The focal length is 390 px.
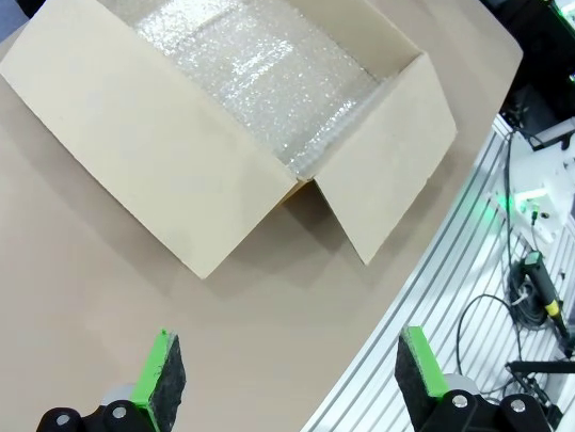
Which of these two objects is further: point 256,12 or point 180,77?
point 256,12

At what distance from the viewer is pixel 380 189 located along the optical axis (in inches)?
15.65

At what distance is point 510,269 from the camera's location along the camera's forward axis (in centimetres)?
74.8

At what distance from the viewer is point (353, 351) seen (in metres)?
0.430

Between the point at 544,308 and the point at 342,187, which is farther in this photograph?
the point at 544,308

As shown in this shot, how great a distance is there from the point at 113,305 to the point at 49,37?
28.8cm

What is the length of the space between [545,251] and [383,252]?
589 millimetres

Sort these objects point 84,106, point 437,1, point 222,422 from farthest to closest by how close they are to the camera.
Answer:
point 437,1, point 222,422, point 84,106

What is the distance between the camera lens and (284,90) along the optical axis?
0.467 meters

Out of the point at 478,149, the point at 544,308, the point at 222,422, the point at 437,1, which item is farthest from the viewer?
the point at 544,308

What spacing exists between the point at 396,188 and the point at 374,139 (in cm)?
6.5

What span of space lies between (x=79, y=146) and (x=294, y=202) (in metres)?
0.244

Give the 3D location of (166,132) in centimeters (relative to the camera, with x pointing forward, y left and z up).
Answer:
(33.6, 10.9, 7.7)

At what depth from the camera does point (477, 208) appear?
29.36 inches

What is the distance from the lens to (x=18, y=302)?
0.322 meters

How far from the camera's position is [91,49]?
12.67 inches

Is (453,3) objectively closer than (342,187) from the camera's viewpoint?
No

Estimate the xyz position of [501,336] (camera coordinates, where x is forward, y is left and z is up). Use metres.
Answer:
(0.701, -0.455, -0.248)

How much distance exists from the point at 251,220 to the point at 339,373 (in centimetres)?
21.3

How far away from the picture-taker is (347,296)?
44.3 centimetres

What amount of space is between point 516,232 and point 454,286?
0.250m

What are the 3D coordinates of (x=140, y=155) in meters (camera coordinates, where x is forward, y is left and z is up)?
(0.337, 0.135, 0.057)

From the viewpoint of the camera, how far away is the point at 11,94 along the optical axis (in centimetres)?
36.0
